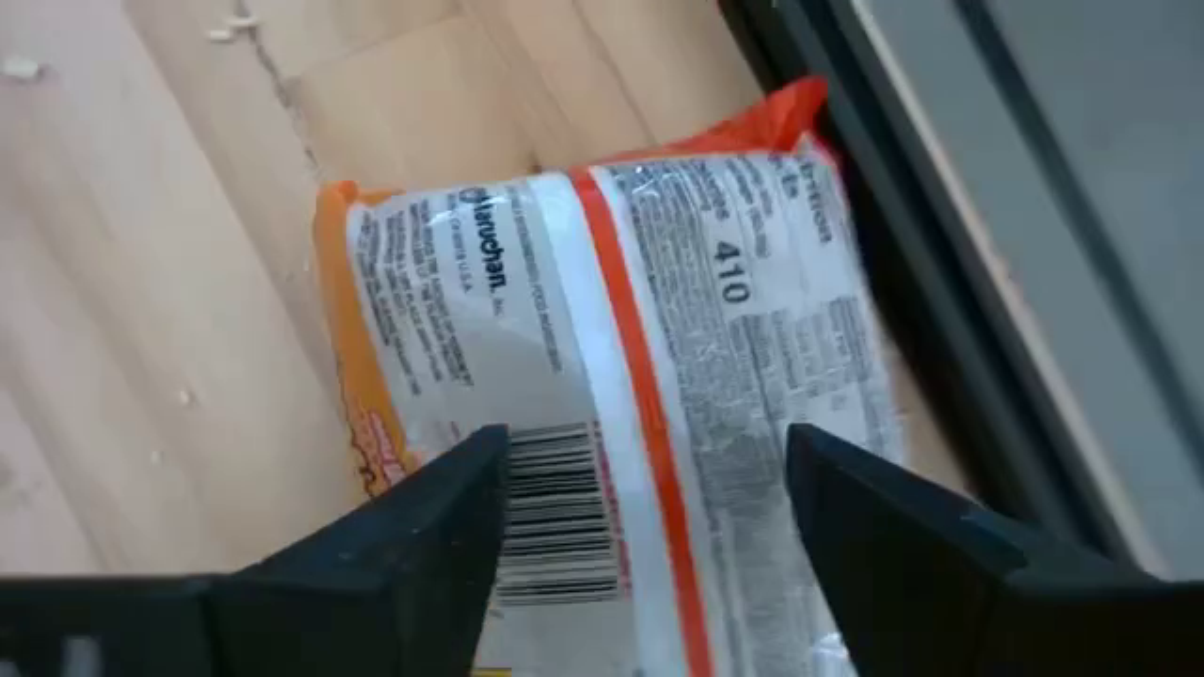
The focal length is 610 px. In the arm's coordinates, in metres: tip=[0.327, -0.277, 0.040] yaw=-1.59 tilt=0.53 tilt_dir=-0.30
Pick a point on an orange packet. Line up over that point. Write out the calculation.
Orange packet: pixel (602, 358)
Going straight down, the gripper lands at: (648, 445)
Error right in the image ≈ -0.009 m
Error up in the image ≈ 0.016 m
Image right, in the arm's axes = (cos(yaw), sin(yaw)) = (cos(-1.59), sin(-1.59)) = (-0.019, -1.000)
Image up, in the arm's axes = (-sin(yaw), cos(yaw)) = (1.000, -0.019)
Move = error right × image right + error up × image up = -0.009 × (-0.019, -1.000) + 0.016 × (1.000, -0.019) = (0.016, 0.009) m
Target = tip + move = (0.327, -0.277) + (0.016, 0.009) = (0.343, -0.268) m
Distance to move = √(0.016² + 0.009²) = 0.018 m
Lined up before the move (within 0.02 m)? 0.018 < 0.02, so yes
